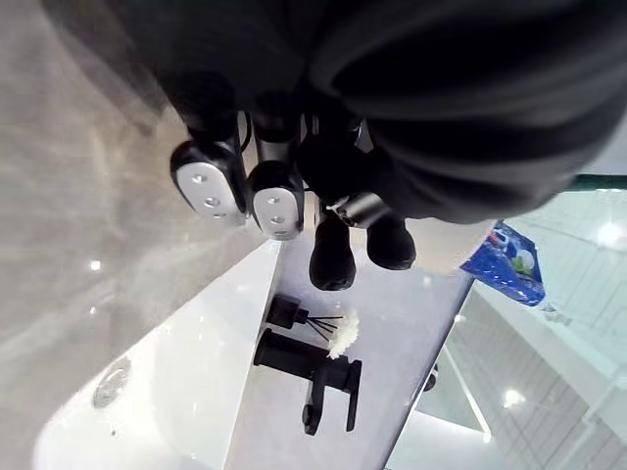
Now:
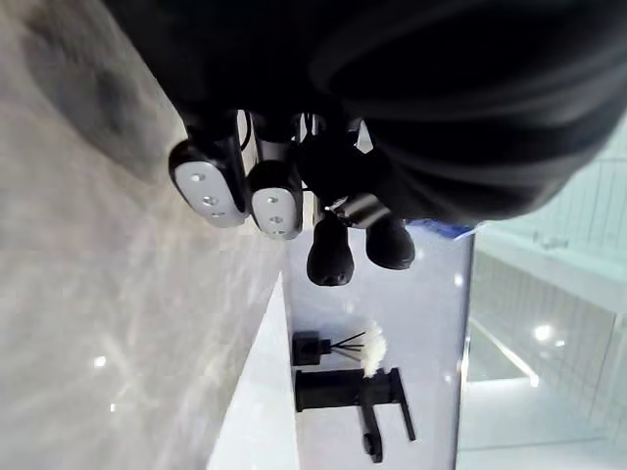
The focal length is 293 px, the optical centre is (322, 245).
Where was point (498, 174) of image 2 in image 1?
on the gripper
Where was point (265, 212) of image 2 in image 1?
on the gripper
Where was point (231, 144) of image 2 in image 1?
on the gripper
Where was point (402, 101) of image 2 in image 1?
on the gripper
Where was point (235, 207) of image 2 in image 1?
on the gripper
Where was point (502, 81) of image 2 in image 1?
on the gripper
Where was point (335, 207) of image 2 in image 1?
on the gripper
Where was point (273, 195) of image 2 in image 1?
on the gripper
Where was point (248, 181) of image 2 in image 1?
on the gripper
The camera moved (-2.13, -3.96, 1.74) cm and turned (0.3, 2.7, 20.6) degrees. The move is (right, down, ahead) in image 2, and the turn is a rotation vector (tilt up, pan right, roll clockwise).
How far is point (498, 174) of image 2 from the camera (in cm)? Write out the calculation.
In image 1: it moves with the camera, so can't triangulate
Estimated depth ≈ 5.3 cm
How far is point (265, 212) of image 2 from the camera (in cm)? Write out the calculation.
In image 1: it moves with the camera, so can't triangulate
Estimated depth ≈ 10.4 cm
